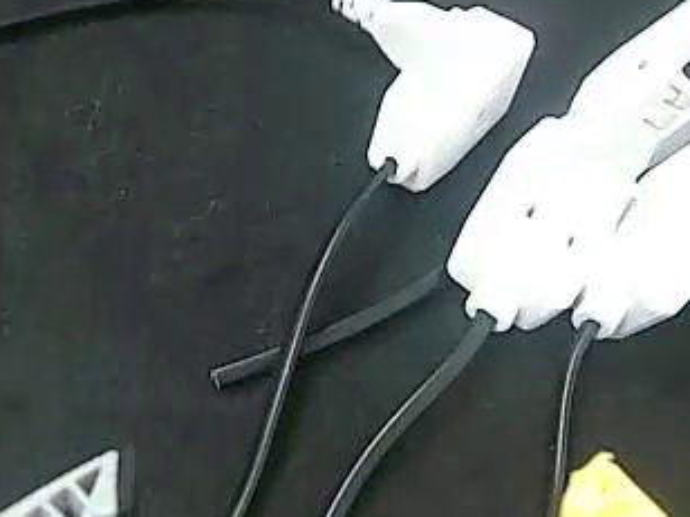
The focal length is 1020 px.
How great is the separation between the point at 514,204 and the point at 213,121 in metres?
0.083

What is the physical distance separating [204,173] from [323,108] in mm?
42

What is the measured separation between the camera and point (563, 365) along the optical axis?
0.258 metres

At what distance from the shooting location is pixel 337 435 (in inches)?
9.21

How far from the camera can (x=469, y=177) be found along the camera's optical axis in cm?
28.5

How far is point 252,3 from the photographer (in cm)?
30.7

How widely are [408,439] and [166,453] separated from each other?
5.6 centimetres

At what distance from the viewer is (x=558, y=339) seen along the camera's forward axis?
0.262 metres

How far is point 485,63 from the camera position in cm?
27.5

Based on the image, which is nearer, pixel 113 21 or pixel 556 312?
pixel 556 312

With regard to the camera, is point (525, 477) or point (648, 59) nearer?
point (525, 477)

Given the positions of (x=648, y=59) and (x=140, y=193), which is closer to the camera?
(x=140, y=193)

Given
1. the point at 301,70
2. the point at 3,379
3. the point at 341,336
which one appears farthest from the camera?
the point at 301,70

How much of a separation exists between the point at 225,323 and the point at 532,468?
0.255 feet

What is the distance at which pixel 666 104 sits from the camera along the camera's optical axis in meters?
0.285

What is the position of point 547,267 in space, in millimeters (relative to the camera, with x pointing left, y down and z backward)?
(-47, 2, -251)

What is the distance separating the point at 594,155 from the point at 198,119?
0.102 m

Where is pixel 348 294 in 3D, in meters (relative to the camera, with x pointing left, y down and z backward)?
(-0.001, 0.009, -0.256)

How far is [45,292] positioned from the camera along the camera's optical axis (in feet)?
0.780

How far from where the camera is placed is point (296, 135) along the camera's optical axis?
281 mm

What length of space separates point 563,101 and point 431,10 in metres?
0.048

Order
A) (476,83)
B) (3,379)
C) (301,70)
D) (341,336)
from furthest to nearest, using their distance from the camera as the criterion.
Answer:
(301,70) → (476,83) → (341,336) → (3,379)

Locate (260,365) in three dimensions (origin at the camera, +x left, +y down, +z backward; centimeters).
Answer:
(1.9, 2.5, -23.9)
